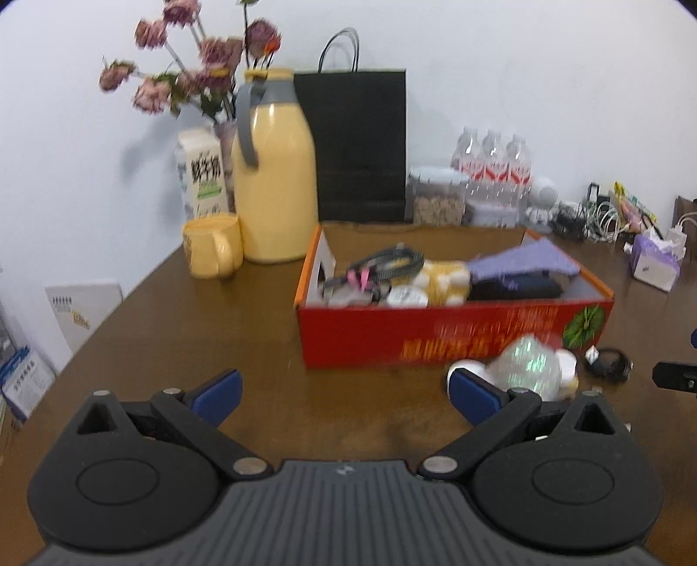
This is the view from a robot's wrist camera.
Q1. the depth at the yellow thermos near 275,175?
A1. 18.0 in

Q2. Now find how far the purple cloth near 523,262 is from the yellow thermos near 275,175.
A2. 14.4 in

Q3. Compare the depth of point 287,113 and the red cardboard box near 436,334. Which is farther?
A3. point 287,113

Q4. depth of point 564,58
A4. 20.7 in

